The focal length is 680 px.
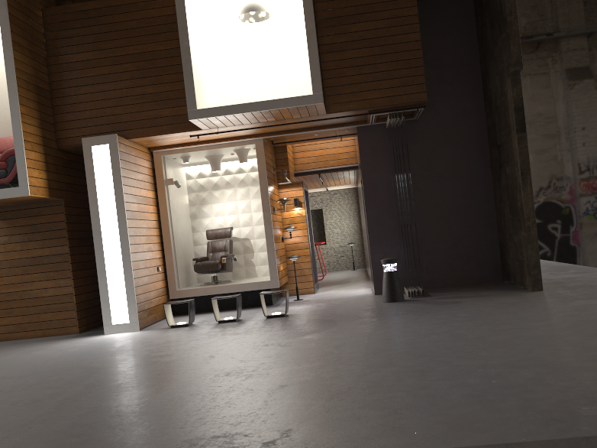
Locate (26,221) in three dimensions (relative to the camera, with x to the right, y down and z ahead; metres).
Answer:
(-4.49, -0.04, 11.17)

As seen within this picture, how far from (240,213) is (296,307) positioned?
10.4 feet

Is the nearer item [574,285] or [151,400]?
[151,400]

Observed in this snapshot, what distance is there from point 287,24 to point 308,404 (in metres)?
8.36

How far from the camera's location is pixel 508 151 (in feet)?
34.5

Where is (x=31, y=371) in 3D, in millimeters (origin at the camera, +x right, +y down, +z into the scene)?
(-3004, 1664, 7553)

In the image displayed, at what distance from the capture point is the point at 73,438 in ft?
14.6

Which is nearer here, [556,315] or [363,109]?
[556,315]

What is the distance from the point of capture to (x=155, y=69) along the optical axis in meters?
11.0

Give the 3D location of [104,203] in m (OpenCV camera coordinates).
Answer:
(-3.02, -0.31, 10.57)

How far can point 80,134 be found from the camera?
1111 cm

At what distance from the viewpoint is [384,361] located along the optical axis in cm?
593

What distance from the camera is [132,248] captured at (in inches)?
419

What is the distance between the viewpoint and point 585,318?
7.03 metres

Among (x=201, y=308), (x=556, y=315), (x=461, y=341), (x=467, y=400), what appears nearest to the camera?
(x=467, y=400)

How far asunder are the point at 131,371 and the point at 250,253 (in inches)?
279

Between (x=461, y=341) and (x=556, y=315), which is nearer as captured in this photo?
(x=461, y=341)

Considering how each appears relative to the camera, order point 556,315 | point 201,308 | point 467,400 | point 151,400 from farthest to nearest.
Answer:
point 201,308
point 556,315
point 151,400
point 467,400

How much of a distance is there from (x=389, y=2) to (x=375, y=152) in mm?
2586

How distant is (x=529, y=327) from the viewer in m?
6.84

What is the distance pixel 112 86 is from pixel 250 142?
2.53 meters

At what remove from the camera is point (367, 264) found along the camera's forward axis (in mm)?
17316

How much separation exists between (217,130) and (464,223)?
15.1ft
